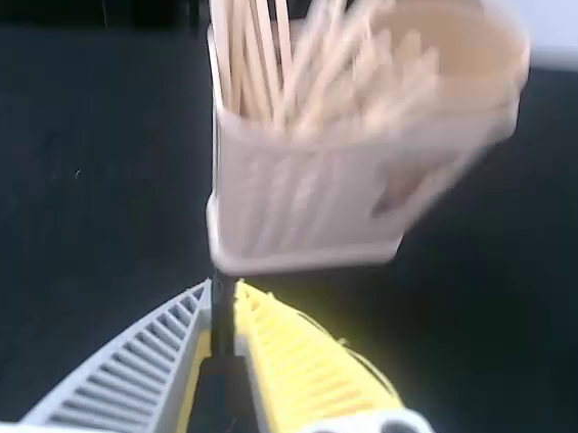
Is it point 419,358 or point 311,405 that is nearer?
point 311,405

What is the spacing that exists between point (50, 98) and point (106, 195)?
155 millimetres

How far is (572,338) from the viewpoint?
37.4 cm

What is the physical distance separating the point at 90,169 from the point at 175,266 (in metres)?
0.137

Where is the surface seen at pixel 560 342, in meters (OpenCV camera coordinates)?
(0.211, 0.099, 0.370)

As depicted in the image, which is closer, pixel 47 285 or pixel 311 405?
pixel 311 405

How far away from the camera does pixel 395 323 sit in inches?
14.36

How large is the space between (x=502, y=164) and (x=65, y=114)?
45.6 cm

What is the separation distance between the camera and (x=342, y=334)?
1.161 feet

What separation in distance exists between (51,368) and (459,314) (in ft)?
1.007

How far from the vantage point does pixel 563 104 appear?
57.0 cm

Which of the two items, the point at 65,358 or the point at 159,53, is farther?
the point at 159,53

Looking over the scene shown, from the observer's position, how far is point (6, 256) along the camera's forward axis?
1.189ft

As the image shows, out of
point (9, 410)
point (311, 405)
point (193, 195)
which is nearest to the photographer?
point (311, 405)

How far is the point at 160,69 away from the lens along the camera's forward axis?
1.745ft

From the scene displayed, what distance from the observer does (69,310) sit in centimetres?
34.1

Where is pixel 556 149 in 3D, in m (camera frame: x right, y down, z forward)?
(0.291, -0.073, 0.515)

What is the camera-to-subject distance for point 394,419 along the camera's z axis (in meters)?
0.077

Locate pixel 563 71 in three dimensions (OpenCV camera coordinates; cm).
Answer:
(35.9, -19.0, 61.6)

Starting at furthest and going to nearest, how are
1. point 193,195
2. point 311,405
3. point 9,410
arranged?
point 193,195, point 9,410, point 311,405

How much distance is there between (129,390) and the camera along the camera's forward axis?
0.280 feet

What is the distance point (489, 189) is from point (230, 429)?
33.3 cm

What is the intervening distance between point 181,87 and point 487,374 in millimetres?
410
